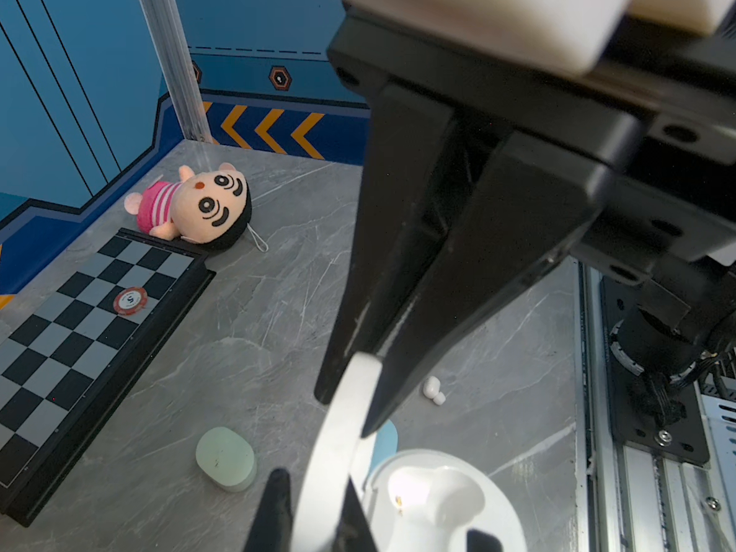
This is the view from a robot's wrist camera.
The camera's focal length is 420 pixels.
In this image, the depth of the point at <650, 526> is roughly 15.2 inches.
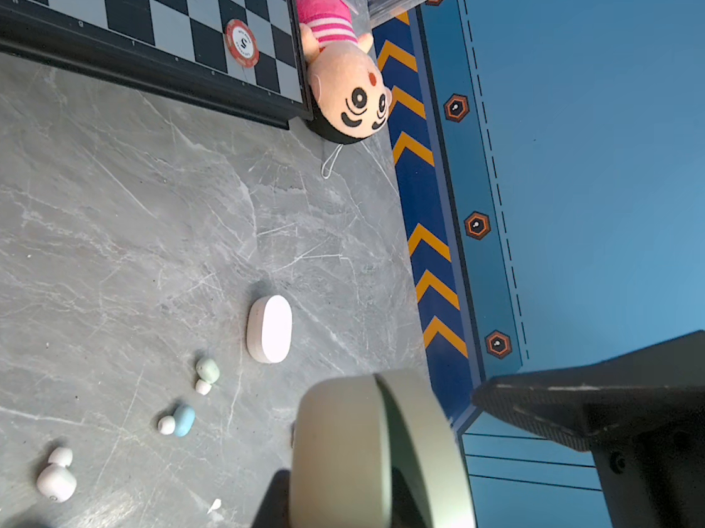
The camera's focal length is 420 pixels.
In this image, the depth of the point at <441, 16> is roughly 29.1 inches.
